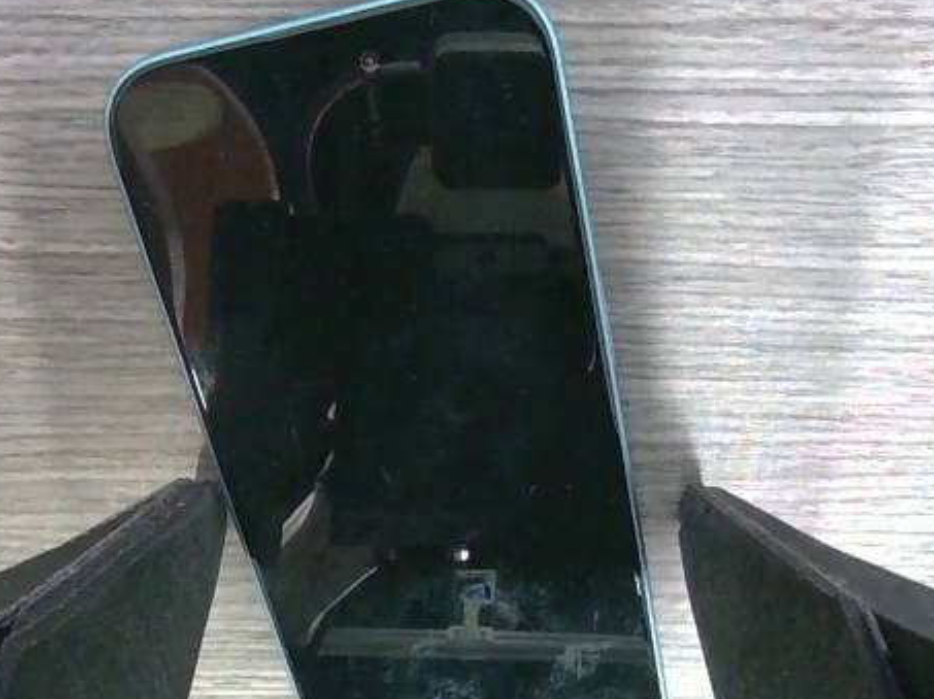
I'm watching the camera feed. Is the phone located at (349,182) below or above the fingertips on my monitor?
above
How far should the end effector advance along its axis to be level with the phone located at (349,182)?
26 millimetres
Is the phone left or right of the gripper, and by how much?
15 millimetres left
